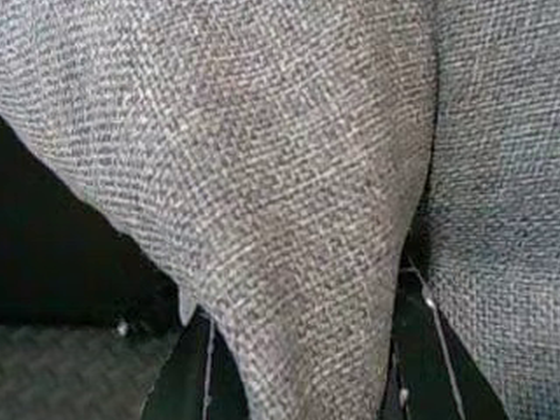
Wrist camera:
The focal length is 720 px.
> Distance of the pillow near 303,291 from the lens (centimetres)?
7.1 cm.
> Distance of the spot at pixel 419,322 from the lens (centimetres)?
8.1 cm.
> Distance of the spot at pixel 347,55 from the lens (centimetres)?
7.9 cm.
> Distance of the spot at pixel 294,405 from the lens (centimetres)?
6.9 cm.
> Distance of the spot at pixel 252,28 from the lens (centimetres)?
7.7 cm.
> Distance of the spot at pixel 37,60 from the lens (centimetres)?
8.5 cm.
